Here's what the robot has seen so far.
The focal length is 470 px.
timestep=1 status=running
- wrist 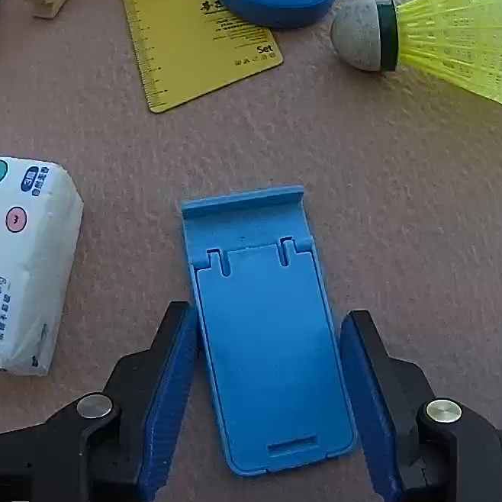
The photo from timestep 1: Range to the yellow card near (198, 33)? Around 163 millimeters.
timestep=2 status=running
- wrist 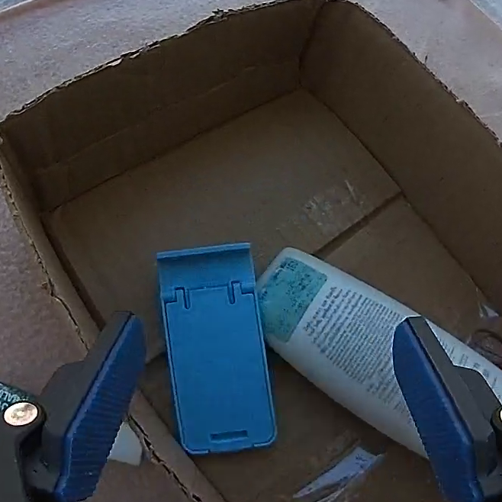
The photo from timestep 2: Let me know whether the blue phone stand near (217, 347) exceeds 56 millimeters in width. no
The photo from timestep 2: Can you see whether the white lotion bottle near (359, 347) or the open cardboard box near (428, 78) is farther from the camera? That would be the open cardboard box.
